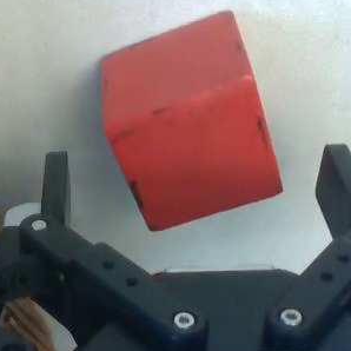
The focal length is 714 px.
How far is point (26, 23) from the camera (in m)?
0.247
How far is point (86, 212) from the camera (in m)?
0.304
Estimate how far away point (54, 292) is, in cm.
18.2
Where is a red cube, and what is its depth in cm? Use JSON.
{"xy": [190, 117], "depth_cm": 21.9}
